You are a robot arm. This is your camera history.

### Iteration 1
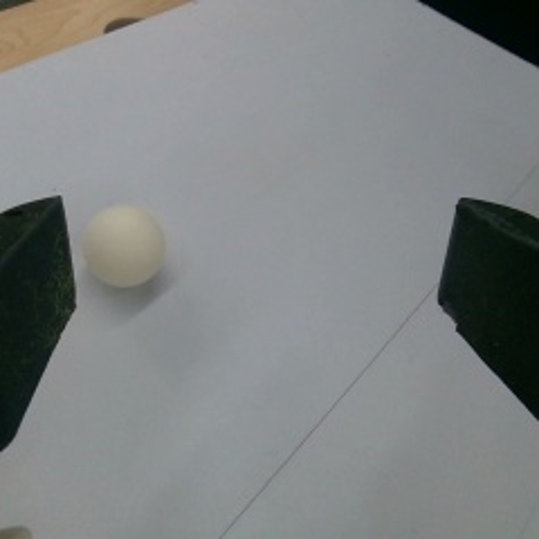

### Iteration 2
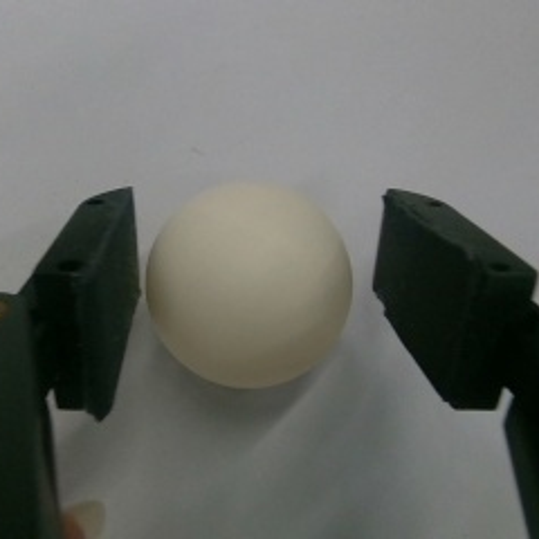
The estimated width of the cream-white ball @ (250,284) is 35 millimetres.
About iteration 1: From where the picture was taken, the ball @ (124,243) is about 223 millimetres away.
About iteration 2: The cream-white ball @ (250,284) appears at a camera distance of 81 millimetres.
